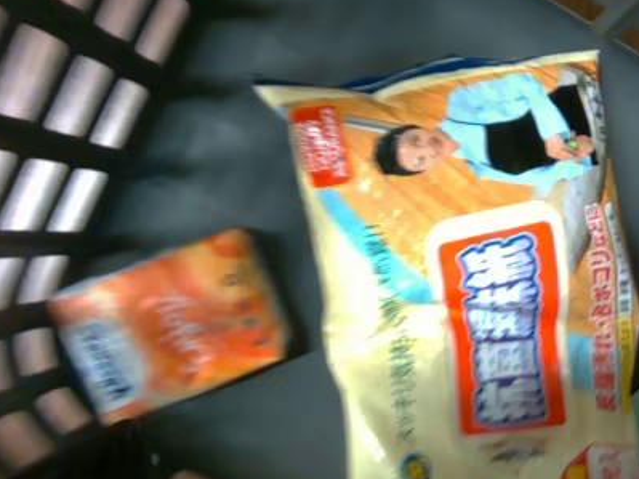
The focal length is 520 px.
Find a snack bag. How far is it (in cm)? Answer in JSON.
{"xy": [481, 317], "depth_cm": 18.7}
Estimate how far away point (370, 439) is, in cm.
18.8
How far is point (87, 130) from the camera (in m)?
0.177
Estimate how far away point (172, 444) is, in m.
0.217
